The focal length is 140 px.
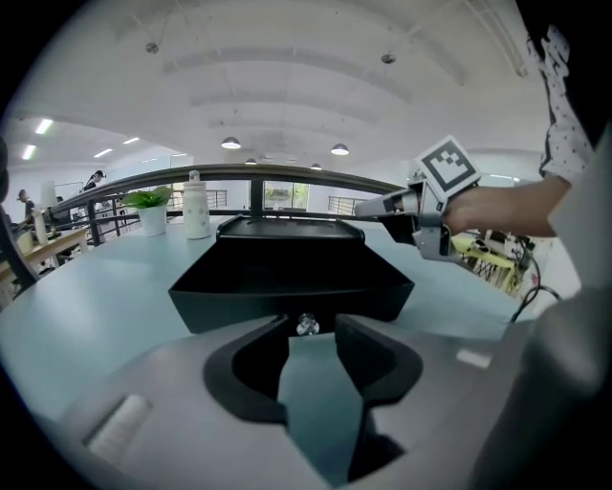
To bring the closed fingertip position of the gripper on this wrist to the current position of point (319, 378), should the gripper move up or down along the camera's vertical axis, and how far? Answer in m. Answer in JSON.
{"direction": "down", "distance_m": 0.057}

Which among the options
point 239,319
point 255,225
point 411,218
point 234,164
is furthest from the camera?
point 234,164

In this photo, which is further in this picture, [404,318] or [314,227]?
[314,227]

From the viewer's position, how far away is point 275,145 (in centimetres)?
484.3

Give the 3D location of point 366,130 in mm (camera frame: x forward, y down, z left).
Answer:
(4045, -3953, -1954)

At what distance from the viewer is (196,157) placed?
12.054 feet

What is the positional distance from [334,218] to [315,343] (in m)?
0.770

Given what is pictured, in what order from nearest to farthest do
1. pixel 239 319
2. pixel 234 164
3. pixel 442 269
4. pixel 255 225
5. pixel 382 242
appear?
pixel 239 319 < pixel 255 225 < pixel 442 269 < pixel 382 242 < pixel 234 164

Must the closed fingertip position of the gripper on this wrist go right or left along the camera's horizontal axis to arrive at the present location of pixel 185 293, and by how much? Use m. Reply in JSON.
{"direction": "left", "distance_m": 0.114}

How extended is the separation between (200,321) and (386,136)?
5555 mm

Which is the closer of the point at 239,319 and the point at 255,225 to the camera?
the point at 239,319

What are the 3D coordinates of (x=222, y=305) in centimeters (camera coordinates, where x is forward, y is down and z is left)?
(10.4, 5.1, 7.3)

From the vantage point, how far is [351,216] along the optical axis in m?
0.855

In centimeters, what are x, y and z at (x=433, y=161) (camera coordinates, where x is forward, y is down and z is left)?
(13.3, -10.5, -15.5)

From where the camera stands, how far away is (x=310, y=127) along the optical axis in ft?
13.627

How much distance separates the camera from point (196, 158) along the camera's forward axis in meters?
3.725

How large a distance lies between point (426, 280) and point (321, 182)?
65.6cm

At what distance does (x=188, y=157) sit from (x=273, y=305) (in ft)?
20.217

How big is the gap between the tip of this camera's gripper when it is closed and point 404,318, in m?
0.138

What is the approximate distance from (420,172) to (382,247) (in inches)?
12.72

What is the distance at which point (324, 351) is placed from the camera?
0.120 metres

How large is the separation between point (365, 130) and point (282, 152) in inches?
126.14

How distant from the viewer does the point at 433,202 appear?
145 mm

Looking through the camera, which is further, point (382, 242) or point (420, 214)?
point (382, 242)

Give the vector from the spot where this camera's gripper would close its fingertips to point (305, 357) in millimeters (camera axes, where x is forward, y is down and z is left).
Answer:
(3, 50, 12)

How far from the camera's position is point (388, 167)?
12.910 ft

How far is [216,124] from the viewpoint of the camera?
3.448 meters
